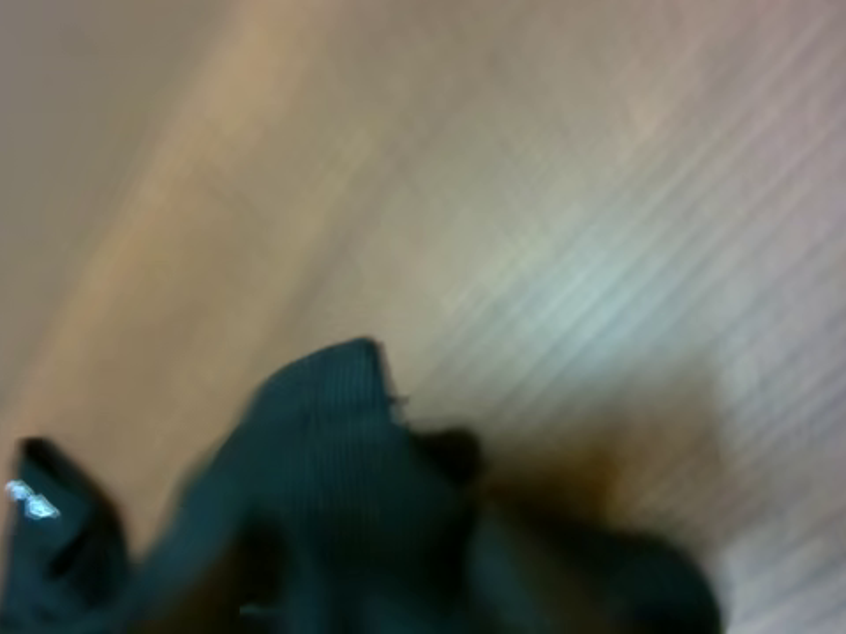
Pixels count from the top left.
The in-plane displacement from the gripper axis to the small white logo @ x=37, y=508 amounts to 25.1 centimetres left and 23.2 centimetres down.
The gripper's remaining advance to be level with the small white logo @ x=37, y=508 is 24.7 centimetres.
